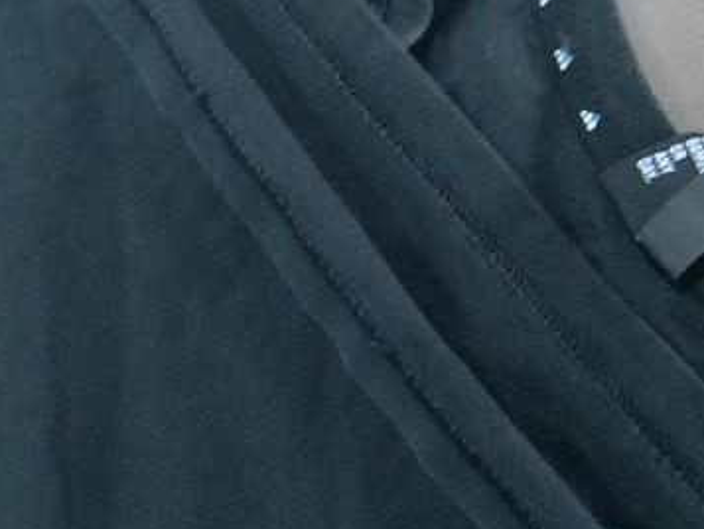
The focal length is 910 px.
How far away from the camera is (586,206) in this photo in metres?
0.25

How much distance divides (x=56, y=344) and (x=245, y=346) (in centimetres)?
7.2

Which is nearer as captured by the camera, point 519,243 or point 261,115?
point 519,243

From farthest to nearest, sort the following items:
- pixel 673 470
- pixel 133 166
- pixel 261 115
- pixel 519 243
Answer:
pixel 133 166 > pixel 261 115 > pixel 519 243 > pixel 673 470

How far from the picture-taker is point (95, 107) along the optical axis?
0.32 meters

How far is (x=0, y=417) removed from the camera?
32.1cm

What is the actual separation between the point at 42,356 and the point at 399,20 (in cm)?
16.5

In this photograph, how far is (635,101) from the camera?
0.24 m

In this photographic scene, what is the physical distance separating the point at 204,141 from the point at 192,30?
37 mm

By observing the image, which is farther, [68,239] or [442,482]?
[68,239]

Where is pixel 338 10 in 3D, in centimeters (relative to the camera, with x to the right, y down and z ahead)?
(-0.4, -7.7, 27.6)

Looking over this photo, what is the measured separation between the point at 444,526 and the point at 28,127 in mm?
198

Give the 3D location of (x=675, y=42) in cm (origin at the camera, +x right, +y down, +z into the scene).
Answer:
(8.9, -6.1, 24.9)

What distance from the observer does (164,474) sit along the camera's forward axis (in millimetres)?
294

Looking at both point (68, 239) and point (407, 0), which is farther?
point (68, 239)

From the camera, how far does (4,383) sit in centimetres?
32.0

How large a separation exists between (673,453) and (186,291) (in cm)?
15.7

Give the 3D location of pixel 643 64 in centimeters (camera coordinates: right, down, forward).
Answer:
(8.1, -5.6, 25.2)

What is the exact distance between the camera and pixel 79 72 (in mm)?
324

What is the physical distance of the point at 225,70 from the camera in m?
0.29

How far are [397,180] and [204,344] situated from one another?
83 mm

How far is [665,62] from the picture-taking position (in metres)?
0.25

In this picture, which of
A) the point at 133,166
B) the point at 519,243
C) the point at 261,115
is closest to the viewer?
the point at 519,243
